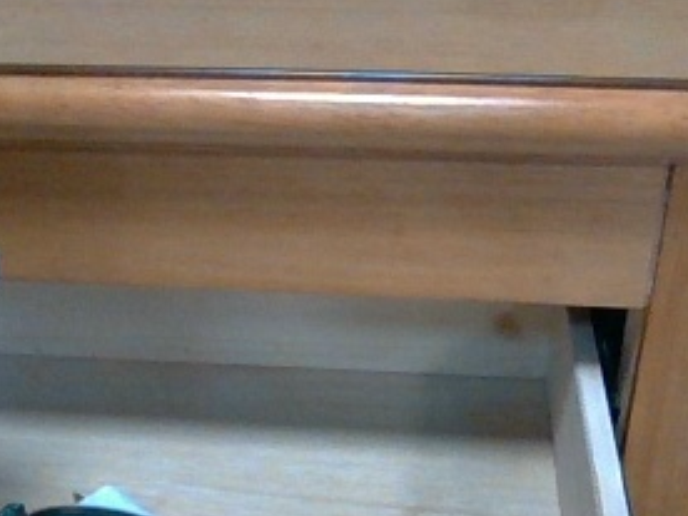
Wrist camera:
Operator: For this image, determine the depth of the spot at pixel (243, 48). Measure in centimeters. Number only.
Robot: 36.9
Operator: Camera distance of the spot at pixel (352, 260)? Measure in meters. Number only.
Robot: 0.376
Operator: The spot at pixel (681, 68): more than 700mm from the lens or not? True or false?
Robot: False
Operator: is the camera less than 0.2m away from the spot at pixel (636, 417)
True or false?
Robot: False
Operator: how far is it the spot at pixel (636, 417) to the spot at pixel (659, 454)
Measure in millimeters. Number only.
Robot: 23
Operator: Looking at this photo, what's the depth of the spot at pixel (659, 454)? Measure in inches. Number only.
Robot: 16.1
